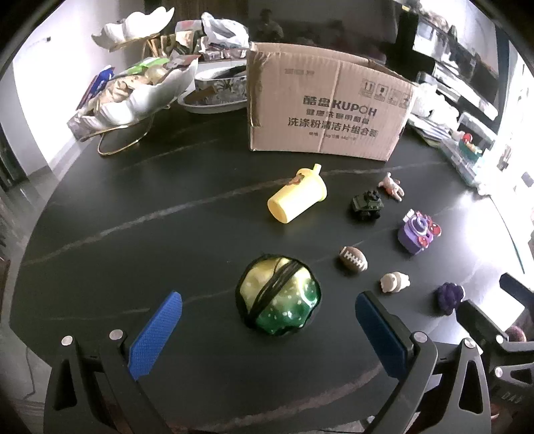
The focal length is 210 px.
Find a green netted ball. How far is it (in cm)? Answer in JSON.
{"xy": [278, 295], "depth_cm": 12.2}
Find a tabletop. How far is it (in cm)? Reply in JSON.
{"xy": [134, 217], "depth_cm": 21.9}
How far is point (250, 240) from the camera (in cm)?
20.8
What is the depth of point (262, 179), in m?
0.257
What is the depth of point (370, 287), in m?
0.182
